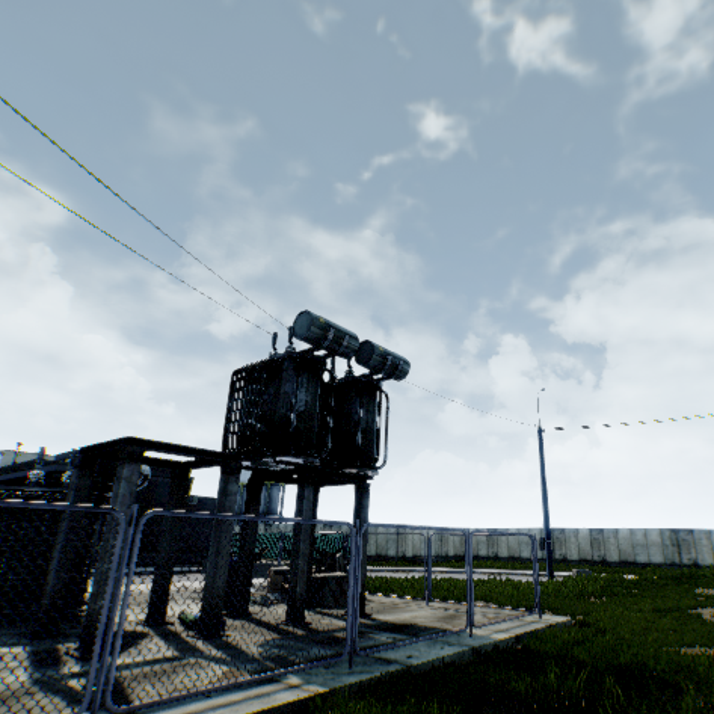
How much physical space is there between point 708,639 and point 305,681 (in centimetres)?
878

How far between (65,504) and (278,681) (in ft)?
12.7

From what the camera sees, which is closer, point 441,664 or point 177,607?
point 441,664

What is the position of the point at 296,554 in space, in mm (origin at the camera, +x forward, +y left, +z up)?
(11723, 1407, -4871)

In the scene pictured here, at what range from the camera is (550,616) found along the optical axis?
12.7 m

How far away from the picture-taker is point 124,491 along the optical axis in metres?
9.20

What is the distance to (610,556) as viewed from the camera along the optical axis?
41358 millimetres

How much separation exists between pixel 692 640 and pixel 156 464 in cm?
1258

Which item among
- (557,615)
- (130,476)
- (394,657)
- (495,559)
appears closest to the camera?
(394,657)

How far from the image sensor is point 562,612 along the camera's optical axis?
13.1m

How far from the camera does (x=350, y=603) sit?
769 centimetres

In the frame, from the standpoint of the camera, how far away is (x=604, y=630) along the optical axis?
10362mm

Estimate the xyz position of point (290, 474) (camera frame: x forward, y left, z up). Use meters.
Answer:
(12.74, 1.67, -3.16)

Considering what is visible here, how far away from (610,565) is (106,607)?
155 ft

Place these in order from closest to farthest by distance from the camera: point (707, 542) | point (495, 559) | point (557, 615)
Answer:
point (557, 615) < point (707, 542) < point (495, 559)

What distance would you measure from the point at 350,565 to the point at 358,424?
20.4 ft

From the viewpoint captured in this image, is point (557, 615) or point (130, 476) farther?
point (557, 615)

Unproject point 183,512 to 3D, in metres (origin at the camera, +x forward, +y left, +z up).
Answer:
(6.09, 2.09, -1.95)

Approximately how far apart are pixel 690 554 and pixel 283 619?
40413 millimetres

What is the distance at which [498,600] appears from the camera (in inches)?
590

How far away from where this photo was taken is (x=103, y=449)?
10.4 metres

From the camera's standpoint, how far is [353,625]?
300 inches

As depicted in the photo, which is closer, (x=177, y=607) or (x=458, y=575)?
(x=177, y=607)
